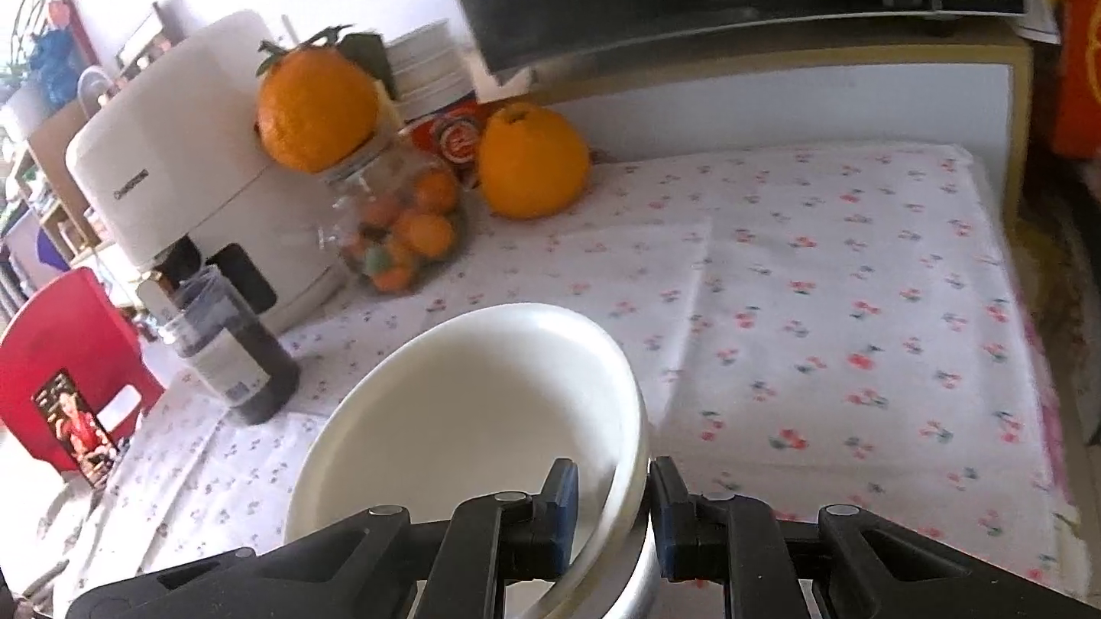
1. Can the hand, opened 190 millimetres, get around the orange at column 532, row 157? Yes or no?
yes
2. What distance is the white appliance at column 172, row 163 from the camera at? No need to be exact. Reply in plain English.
Roughly 350 millimetres.
